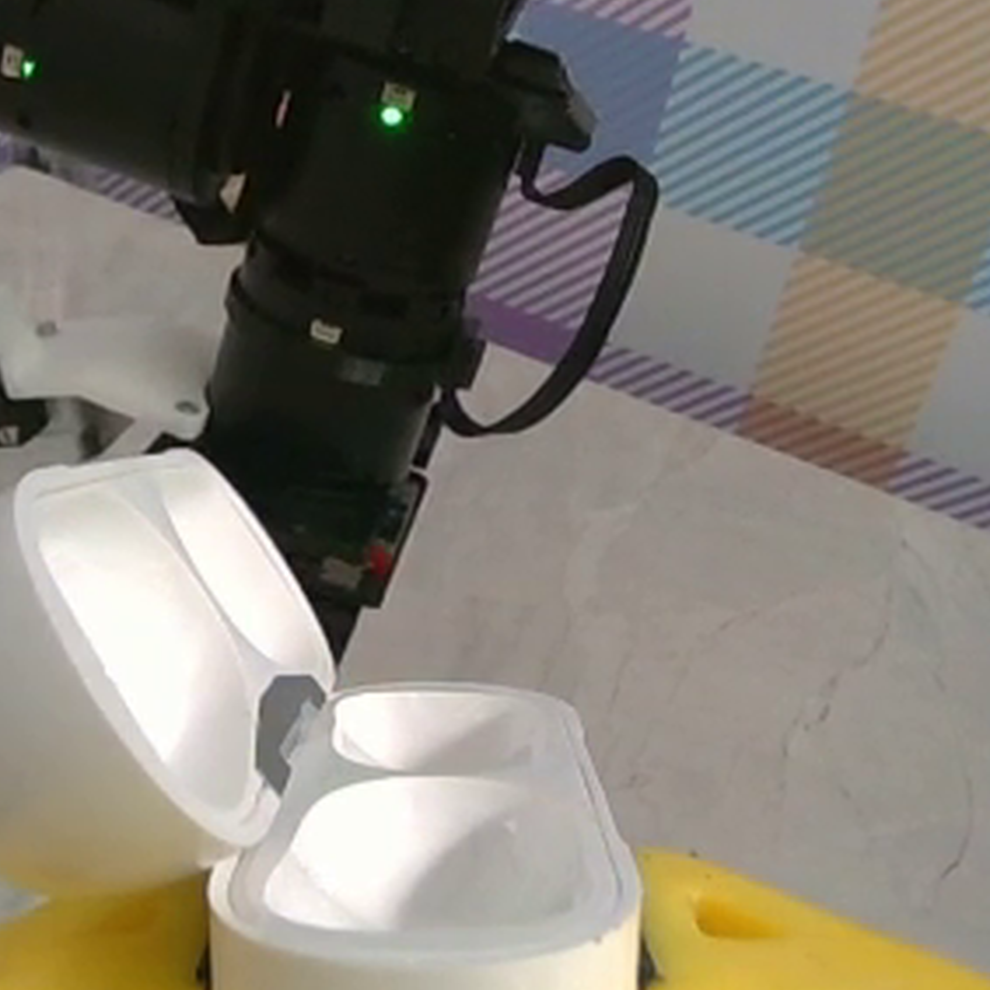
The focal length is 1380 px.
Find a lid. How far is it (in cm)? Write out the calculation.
Location: (110, 659)
Endpoints: (10, 495), (198, 870)
Size in pixels = √((198 - 10)² + (870 - 495)²) = 419 px
True size ≈ 2.2 cm
Distance from the camera = focal length × true size / size in pixels = 1380 × 2.2 / 419 = 7.2 cm
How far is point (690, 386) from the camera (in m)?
0.779
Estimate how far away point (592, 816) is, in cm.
7.5
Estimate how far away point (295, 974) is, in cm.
6.1
